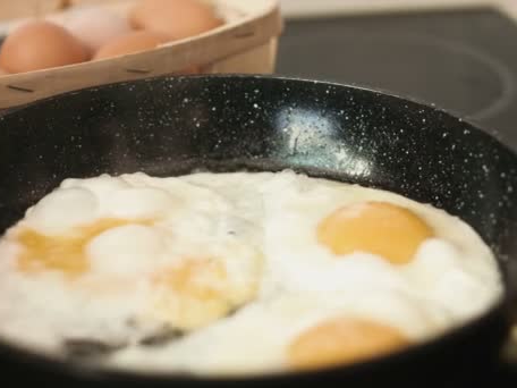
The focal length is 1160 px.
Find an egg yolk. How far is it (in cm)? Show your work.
Position in the image: (62, 247)
Edge pixels: (18, 261), (146, 222)
Span in pixels = √((146 - 18)² + (261 - 222)²) = 134 px
Actual span ≈ 5.7 cm
Depth = focal length · actual span / span in pixels = 1160 · 5.7 / 134 = 49.3 cm
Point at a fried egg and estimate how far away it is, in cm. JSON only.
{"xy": [227, 275], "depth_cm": 48.1}
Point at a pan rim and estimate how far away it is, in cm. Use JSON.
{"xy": [112, 373], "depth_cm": 37.0}
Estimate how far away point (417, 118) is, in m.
0.532
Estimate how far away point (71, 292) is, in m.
0.473
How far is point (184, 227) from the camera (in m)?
0.511
